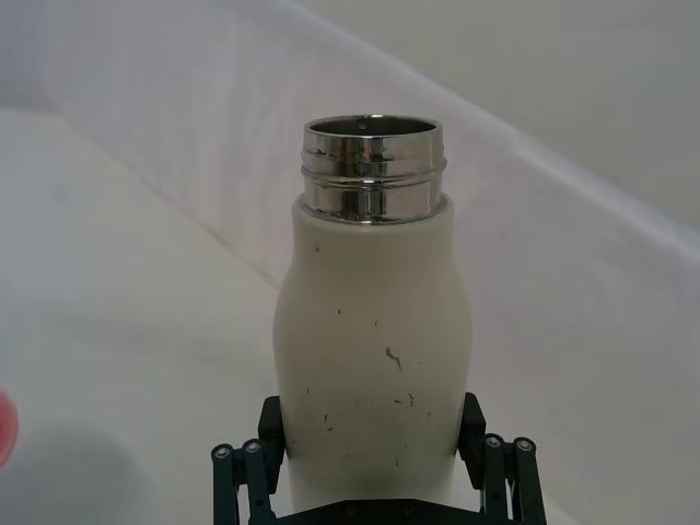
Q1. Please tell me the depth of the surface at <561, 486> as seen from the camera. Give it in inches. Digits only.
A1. 17.9

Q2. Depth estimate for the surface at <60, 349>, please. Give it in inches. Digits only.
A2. 12.6

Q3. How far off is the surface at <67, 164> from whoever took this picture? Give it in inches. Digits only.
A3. 22.2

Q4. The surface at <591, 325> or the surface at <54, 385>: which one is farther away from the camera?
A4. surface at <591, 325>

